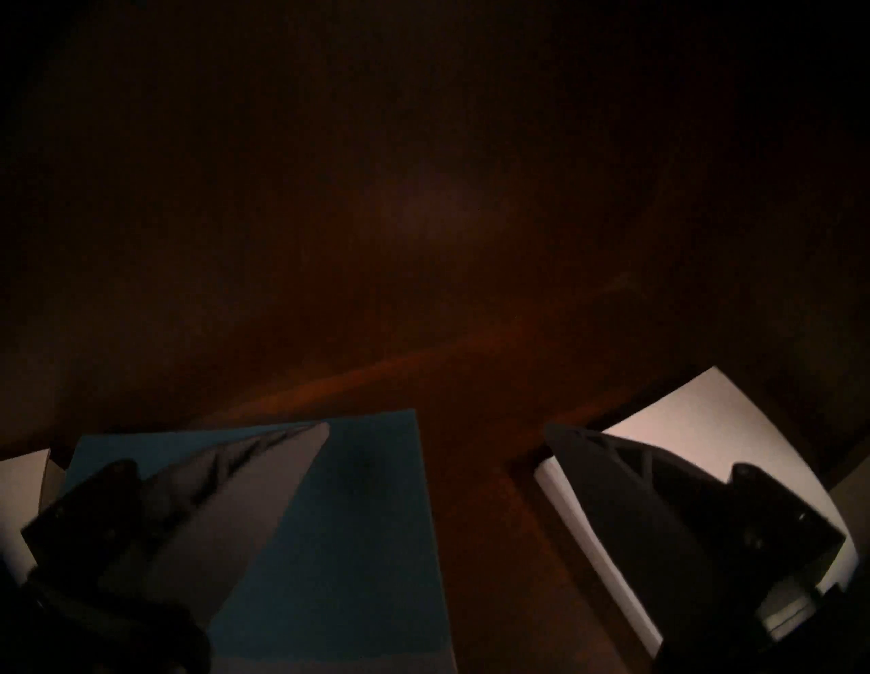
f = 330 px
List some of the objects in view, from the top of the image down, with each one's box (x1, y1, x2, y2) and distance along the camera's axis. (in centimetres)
1. white book: [535, 367, 858, 656]; 21.6 cm
2. blue book: [64, 411, 455, 674]; 14.1 cm

